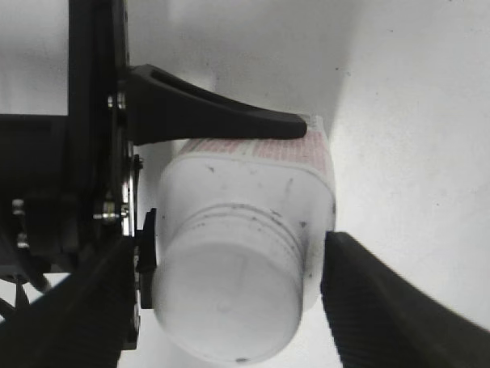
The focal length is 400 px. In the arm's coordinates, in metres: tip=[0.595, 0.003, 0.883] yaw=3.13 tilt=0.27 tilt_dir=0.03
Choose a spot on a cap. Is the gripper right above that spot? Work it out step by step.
Cap: at (232, 303)
Spot straight below the gripper: (229, 262)
Offset right in the image ≈ 0.007 m
Offset up in the image ≈ 0.005 m, ignoring height (the point only appears below the landing spot because of the viewpoint)
Image right, in the arm's axes = (cos(yaw), sin(yaw)) = (cos(3.13), sin(3.13)) = (-1.000, 0.012)
Image up, in the arm's axes = (-sin(yaw), cos(yaw)) = (-0.012, -1.000)
Move = offset right × image right + offset up × image up = 0.007 × (-1.000, 0.012) + 0.005 × (-0.012, -1.000) = (-0.007, -0.005) m
Target = tip + move = (0.595, 0.003) + (-0.007, -0.005) = (0.588, -0.002) m
Distance to move = √((-0.007)² + (-0.005)²) = 0.009 m
Lined up (within 0.02 m)? 0.009 < 0.02, so yes
